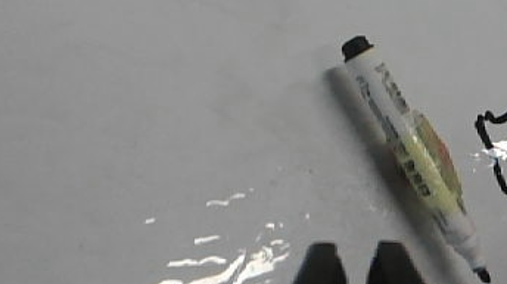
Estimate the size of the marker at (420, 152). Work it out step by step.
Real span ≈ 12.4 cm
Edge pixels: (355, 36), (488, 272)
Apparent span = √((488 − 355)² + (272 − 36)²) = 271 px
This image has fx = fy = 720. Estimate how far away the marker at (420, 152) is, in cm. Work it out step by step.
Depth = focal length × real span ÷ apparent span = 720 × 12.4 ÷ 271 = 32.9 cm
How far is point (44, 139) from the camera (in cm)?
27.1
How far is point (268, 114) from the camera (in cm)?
31.6
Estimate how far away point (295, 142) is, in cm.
31.9
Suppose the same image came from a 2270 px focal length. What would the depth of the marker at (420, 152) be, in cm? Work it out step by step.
Depth = focal length × real span ÷ apparent span = 2270 × 12.4 ÷ 271 = 103.9 cm
